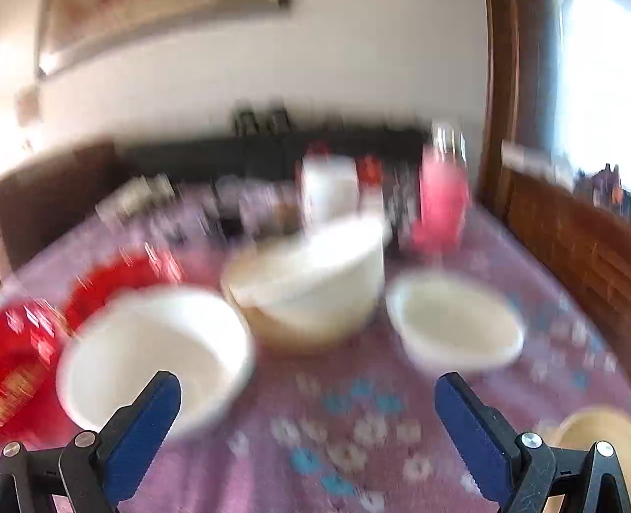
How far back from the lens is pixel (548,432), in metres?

Approximately 0.17 m

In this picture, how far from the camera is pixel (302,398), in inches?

Approximately 9 in

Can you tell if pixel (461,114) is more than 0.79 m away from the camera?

Yes

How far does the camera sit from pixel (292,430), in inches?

Approximately 8 in

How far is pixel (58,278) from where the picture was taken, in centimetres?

Approximately 37 cm

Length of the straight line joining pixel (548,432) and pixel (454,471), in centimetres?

Approximately 10 cm

